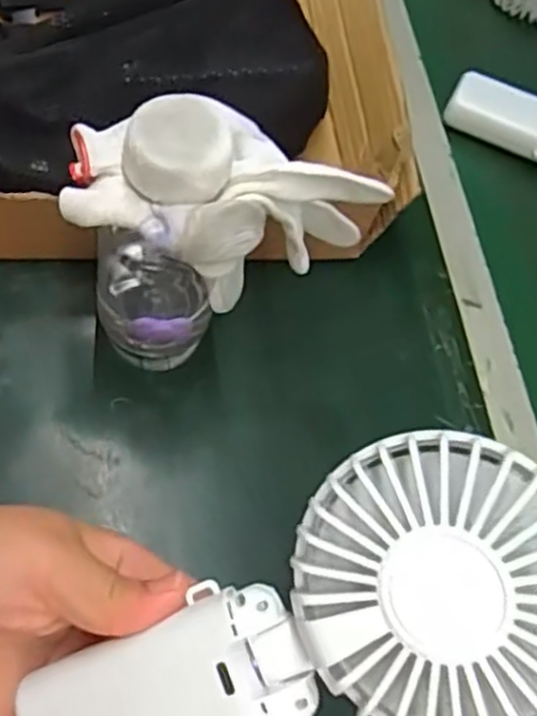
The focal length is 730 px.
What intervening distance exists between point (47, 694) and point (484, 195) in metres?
0.46

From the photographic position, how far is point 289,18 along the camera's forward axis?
0.44 metres

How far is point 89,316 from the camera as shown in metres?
0.40

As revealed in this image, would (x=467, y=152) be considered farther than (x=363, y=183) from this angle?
Yes

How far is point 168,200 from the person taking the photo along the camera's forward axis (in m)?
0.28

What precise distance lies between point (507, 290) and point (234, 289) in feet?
0.98

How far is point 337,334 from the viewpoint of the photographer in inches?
17.14

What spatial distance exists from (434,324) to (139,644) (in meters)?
0.27

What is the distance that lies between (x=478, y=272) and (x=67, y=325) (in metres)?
0.25

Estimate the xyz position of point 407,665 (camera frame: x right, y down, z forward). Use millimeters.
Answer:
(36, 81, 207)

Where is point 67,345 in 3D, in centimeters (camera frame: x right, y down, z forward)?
(-11.0, -0.7, 39.0)

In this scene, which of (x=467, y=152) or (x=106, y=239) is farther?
(x=467, y=152)

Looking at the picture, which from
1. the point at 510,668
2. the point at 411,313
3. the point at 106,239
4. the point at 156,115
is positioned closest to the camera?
the point at 510,668

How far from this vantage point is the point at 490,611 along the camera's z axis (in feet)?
0.67

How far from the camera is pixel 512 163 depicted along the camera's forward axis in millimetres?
545

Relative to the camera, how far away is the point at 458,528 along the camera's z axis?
209 mm

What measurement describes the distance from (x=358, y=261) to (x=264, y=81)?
0.405 ft

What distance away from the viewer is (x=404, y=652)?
207 mm

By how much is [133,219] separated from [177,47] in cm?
18.4

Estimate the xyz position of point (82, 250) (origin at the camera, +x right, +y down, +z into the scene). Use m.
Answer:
(-0.106, -0.061, 0.403)

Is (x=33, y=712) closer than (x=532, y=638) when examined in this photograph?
No

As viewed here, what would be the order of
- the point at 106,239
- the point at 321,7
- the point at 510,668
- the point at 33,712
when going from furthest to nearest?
the point at 321,7 → the point at 106,239 → the point at 33,712 → the point at 510,668

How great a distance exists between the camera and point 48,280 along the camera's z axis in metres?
0.41
